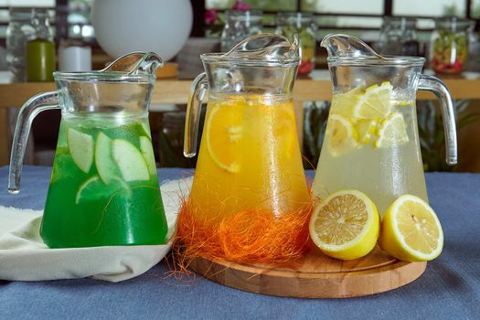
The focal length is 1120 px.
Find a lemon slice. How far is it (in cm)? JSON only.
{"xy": [346, 225], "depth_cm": 112.0}
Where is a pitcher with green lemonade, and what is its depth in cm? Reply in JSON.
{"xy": [100, 157], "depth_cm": 110.9}
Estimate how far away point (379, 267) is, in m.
1.101
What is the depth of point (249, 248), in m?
1.118
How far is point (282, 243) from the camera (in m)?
1.129
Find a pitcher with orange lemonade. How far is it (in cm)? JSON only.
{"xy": [246, 156], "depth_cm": 116.0}
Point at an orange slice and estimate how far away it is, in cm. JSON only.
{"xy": [225, 135], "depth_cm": 116.9}
